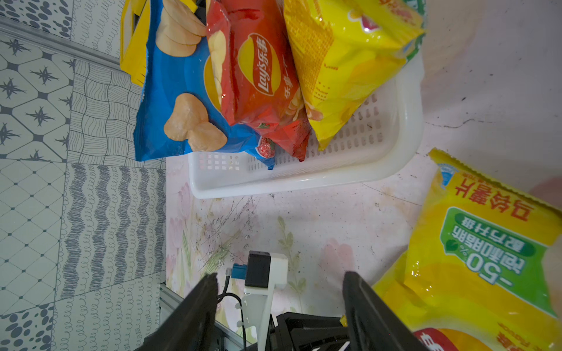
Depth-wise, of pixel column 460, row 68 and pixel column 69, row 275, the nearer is pixel column 460, row 68.
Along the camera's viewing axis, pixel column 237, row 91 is thirteen centimetres out.
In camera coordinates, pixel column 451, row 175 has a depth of sixteen centimetres.
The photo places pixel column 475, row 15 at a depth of nineteen centimetres.
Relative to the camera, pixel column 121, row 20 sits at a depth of forty-eight centimetres.
